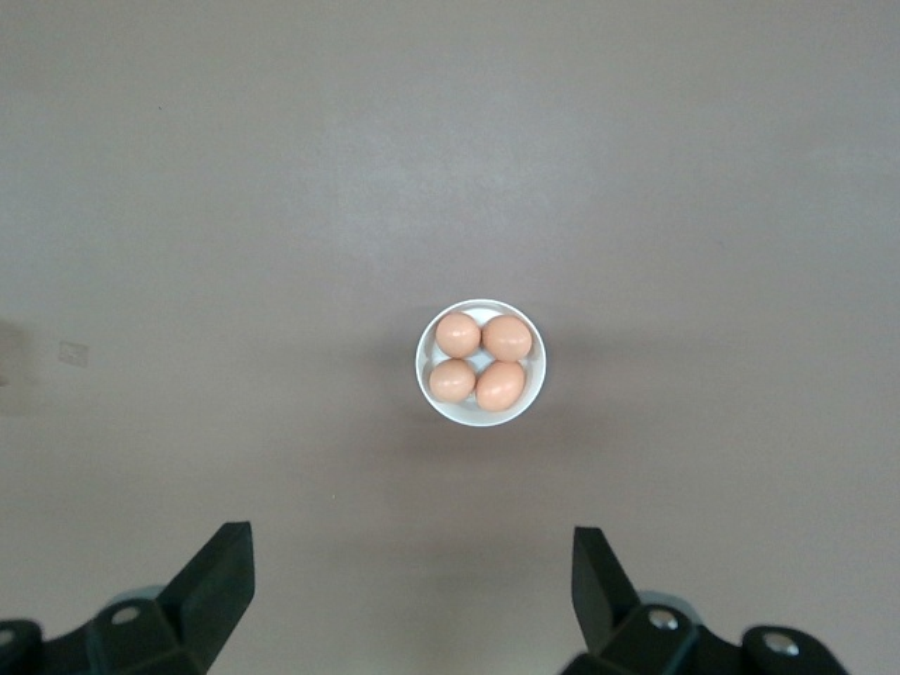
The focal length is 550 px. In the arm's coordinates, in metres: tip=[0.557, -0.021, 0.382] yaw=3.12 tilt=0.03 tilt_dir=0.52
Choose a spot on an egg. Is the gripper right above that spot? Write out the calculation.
Egg: pixel (457, 336)
Going straight down, the gripper lands at: (447, 356)
Offset right in the picture ≈ 0.009 m
Offset up in the picture ≈ 0.018 m
Picture right, in the arm's axes = (cos(yaw), sin(yaw)) = (cos(3.12), sin(3.12)) = (-1.000, 0.022)
Picture up, in the arm's axes = (-sin(yaw), cos(yaw)) = (-0.022, -1.000)
Move = offset right · picture right + offset up · picture up = 0.009 · (-1.000, 0.022) + 0.018 · (-0.022, -1.000) = (-0.009, -0.018) m
Target = tip + move = (0.557, -0.021) + (-0.009, -0.018) = (0.548, -0.039) m
Distance to move = √((-0.009)² + (-0.018)²) = 0.02012 m
Lined up (within 0.02 m)? 0.02012 ≥ 0.02, so no
